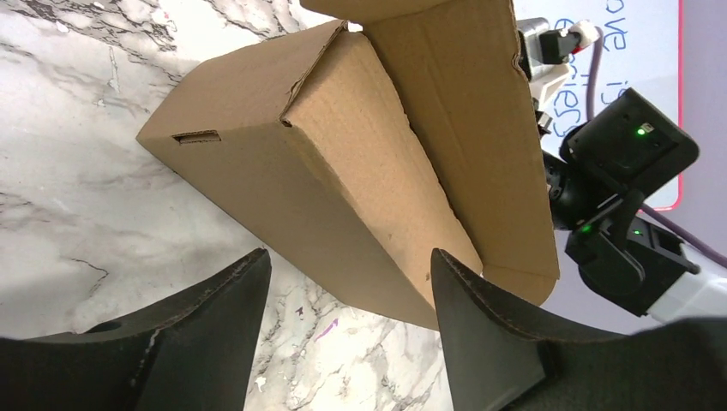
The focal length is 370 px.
Question: Is the box at <279, 128> leftwards compared to the claw?
Answer: Yes

